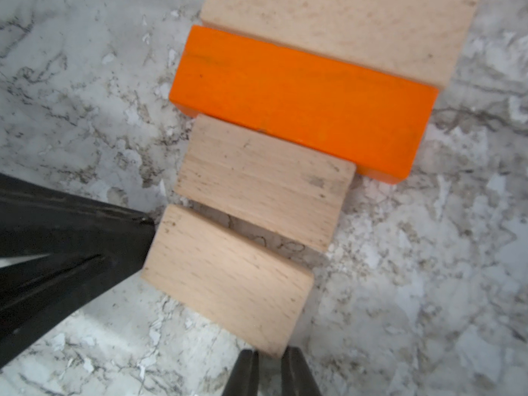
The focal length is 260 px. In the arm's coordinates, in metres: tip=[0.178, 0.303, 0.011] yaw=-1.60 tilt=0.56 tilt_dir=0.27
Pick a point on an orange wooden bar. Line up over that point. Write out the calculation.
Orange wooden bar: pixel (332, 106)
Where the gripper would land: (262, 364)
Gap right in the image ≈ 0.026 m
Gap up in the image ≈ 0.085 m
Image right, in the arm's axes = (cos(yaw), sin(yaw)) = (cos(-1.60), sin(-1.60)) = (-0.029, -1.000)
Image up, in the arm's axes = (-sin(yaw), cos(yaw)) = (1.000, -0.029)
Move = gap right × image right + gap up × image up = 0.026 × (-0.029, -1.000) + 0.085 × (1.000, -0.029) = (0.084, -0.028) m
Target = tip + move = (0.178, 0.303) + (0.084, -0.028) = (0.262, 0.275) m
Length of the move = √(0.084² + (-0.028)²) = 0.089 m
Already lined up (within 0.02 m)? 0.089 ≥ 0.02, so no
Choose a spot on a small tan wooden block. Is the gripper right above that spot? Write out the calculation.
Small tan wooden block: pixel (246, 287)
Where the gripper would land: (262, 364)
Gap right in the image ≈ -0.004 m
Gap up in the image ≈ 0.029 m
Image right, in the arm's axes = (cos(yaw), sin(yaw)) = (cos(-1.60), sin(-1.60)) = (-0.029, -1.000)
Image up, in the arm's axes = (-sin(yaw), cos(yaw)) = (1.000, -0.029)
Move = gap right × image right + gap up × image up = -0.004 × (-0.029, -1.000) + 0.029 × (1.000, -0.029) = (0.029, 0.003) m
Target = tip + move = (0.178, 0.303) + (0.029, 0.003) = (0.207, 0.306) m
Length of the move = √(0.029² + 0.003²) = 0.029 m
Lined up (within 0.02 m)? 0.029 ≥ 0.02, so no
